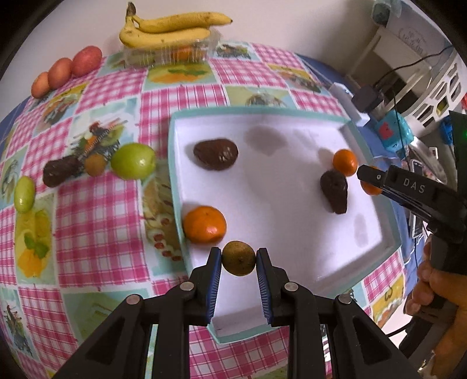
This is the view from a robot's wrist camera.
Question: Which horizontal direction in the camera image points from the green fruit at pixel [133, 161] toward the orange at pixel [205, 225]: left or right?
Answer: Right

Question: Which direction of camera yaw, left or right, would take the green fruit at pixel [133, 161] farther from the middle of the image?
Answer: Right

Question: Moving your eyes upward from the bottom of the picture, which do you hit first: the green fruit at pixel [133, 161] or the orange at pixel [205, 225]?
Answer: The orange

